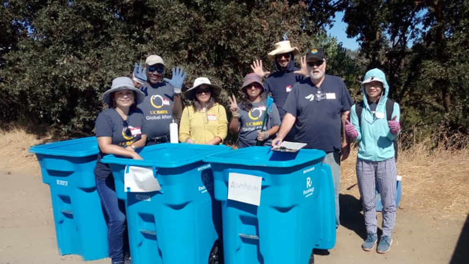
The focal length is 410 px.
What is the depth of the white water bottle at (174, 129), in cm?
435.5
